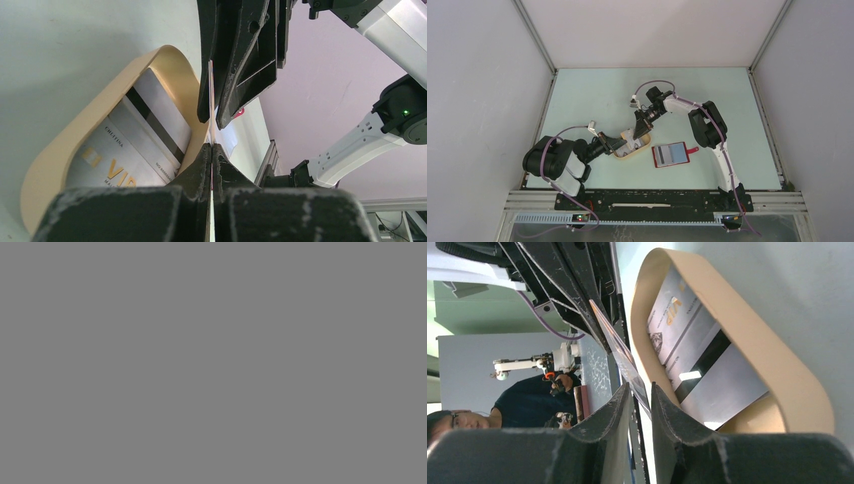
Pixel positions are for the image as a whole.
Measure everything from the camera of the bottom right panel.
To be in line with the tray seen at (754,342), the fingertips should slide 6 cm right.
